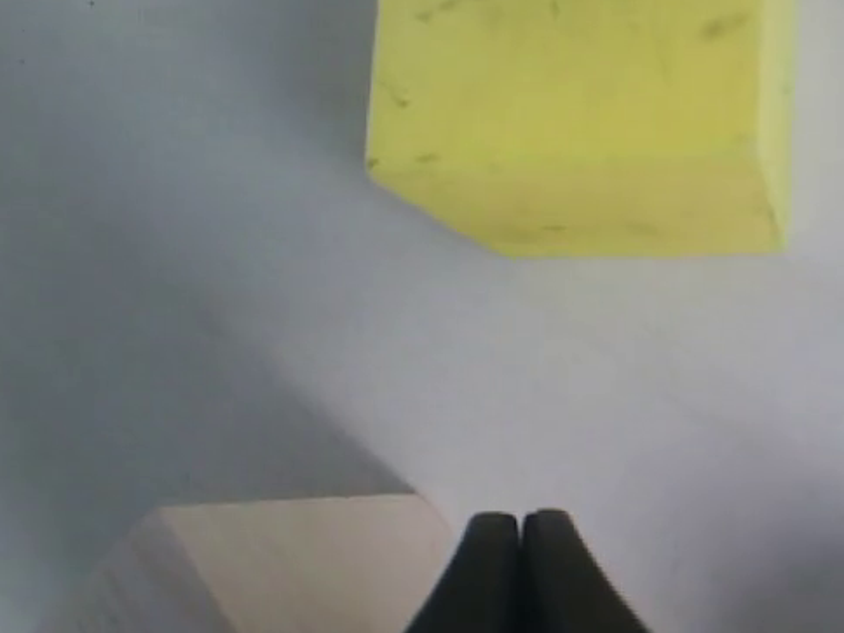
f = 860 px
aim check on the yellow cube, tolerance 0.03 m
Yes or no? no
